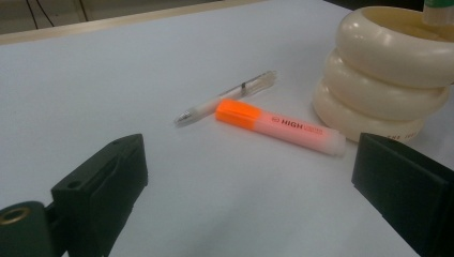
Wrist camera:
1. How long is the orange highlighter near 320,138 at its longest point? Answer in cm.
The estimated length of the orange highlighter near 320,138 is 12.1 cm.
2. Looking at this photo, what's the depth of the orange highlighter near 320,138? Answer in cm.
From the viewpoint of this photo, the orange highlighter near 320,138 is 20.4 cm away.
